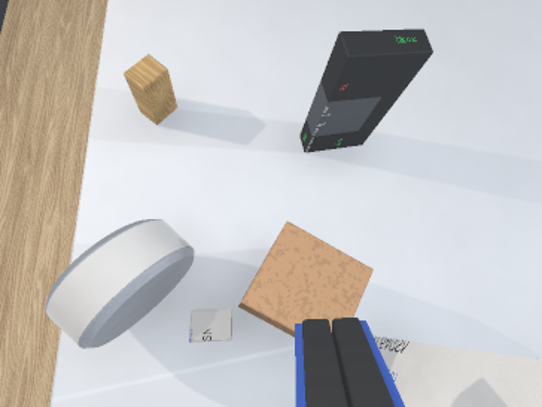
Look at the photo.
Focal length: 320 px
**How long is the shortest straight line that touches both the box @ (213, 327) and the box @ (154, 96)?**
about 17 centimeters

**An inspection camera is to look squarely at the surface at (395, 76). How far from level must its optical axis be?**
about 0 degrees

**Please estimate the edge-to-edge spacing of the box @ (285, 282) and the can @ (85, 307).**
about 4 centimeters

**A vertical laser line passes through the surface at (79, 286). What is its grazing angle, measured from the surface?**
about 71 degrees

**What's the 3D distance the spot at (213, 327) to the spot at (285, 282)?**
about 5 centimeters

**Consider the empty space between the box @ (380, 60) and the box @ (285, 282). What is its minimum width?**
about 10 centimeters

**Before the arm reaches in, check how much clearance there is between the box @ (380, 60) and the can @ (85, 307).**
about 14 centimeters

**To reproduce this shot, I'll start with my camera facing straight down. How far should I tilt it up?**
about 20 degrees

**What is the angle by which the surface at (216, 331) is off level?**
about 1 degree

